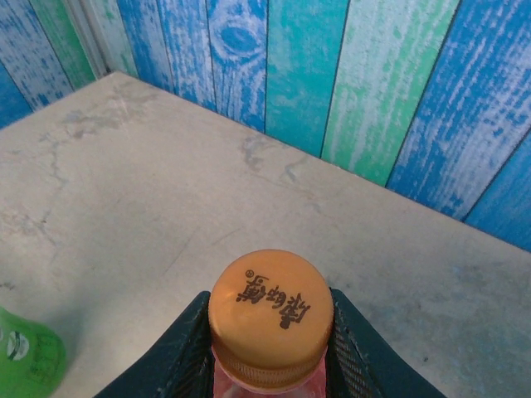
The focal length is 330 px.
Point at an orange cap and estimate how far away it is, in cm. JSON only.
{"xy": [271, 308], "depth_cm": 7.3}
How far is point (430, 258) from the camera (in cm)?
32.8
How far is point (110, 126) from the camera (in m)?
0.48
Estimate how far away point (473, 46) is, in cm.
27.1
